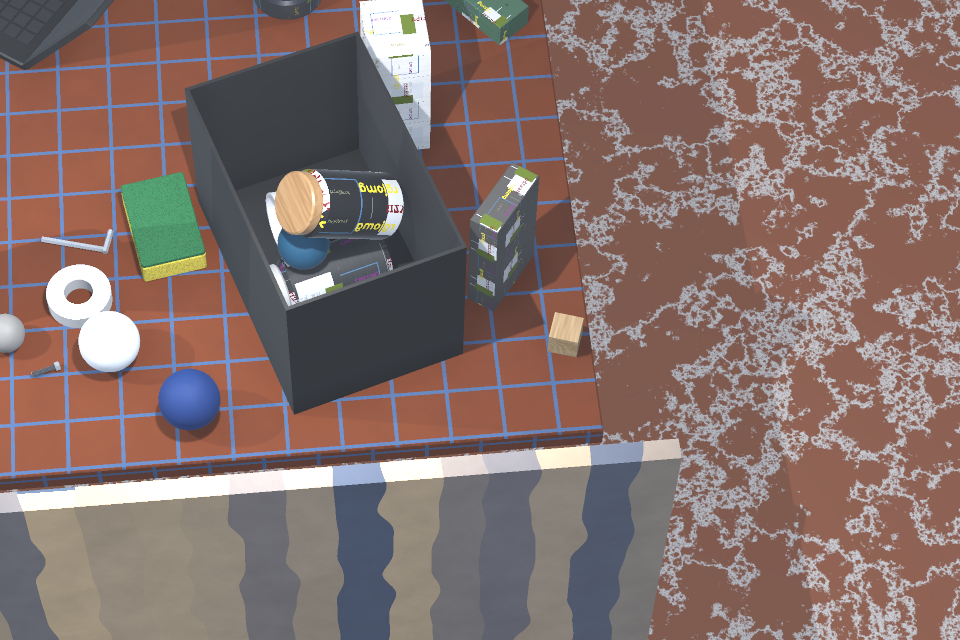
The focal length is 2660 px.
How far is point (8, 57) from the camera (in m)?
3.12
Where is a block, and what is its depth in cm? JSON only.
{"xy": [565, 334], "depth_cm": 291.6}
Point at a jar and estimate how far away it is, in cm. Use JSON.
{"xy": [339, 204], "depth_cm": 281.7}
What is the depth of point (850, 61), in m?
3.98
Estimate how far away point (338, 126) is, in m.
3.02
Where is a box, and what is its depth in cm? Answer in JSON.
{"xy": [401, 59], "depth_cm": 292.0}
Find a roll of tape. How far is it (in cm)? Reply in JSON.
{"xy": [73, 282], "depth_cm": 295.6}
